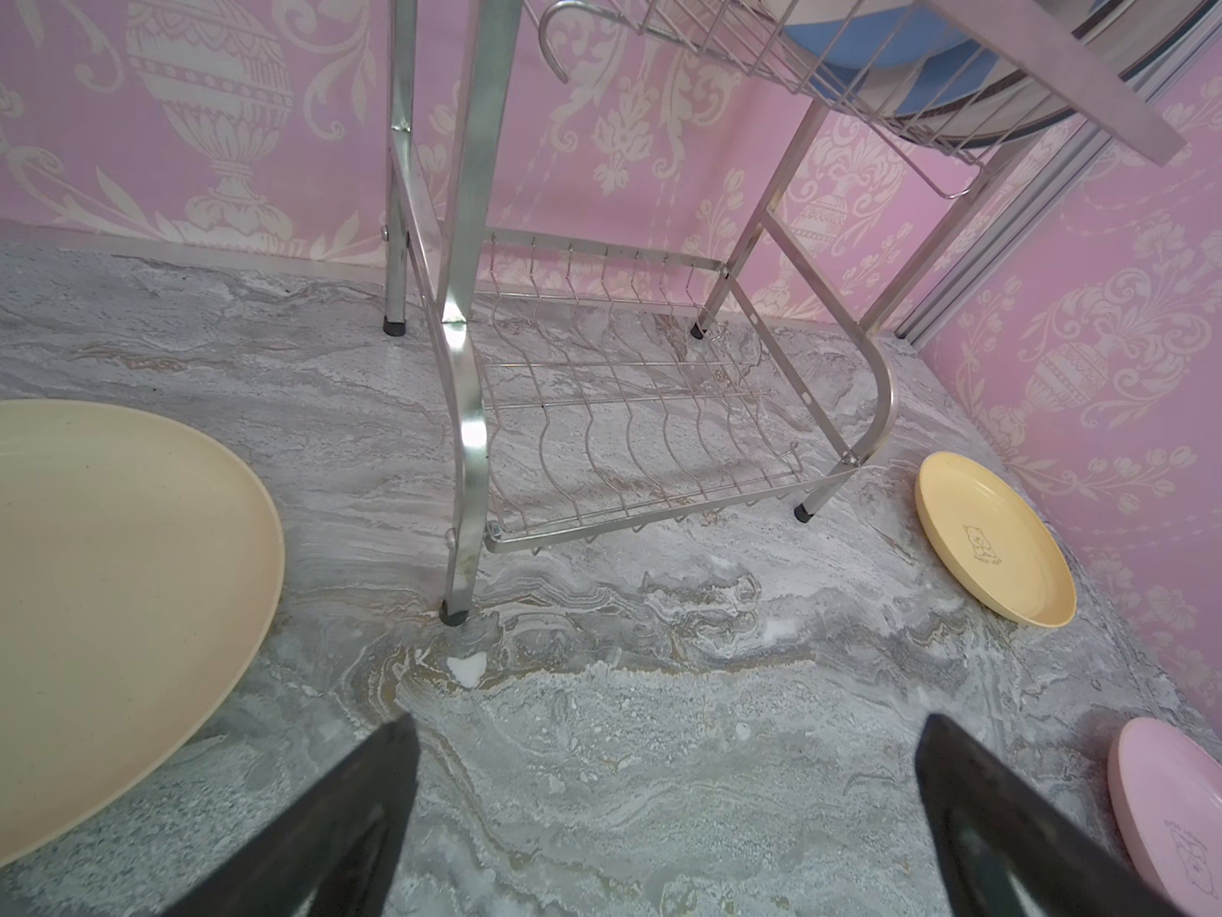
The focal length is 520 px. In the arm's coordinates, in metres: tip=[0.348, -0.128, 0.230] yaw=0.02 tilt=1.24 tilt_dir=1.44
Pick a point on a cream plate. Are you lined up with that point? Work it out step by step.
Cream plate: at (83, 587)
Spot straight below the gripper: (472, 875)
Error right in the picture: about -0.200 m
Error up in the picture: about 0.094 m
Picture right, in the arm's axes = (cos(yaw), sin(yaw)) = (cos(0.02), sin(0.02)) = (1.000, 0.020)
Picture up, in the arm's axes = (-sin(yaw), cos(yaw)) = (-0.020, 1.000)
Move = error right * picture right + error up * picture up = -0.200 * (1.000, 0.020) + 0.094 * (-0.020, 1.000) = (-0.202, 0.090) m
New position = tip + move = (0.348, -0.128) + (-0.202, 0.090) = (0.146, -0.038) m
Length of the move = sqrt((-0.202)^2 + 0.090^2) = 0.221 m
Lined up (within 0.02 m)? 0.221 >= 0.02, so no
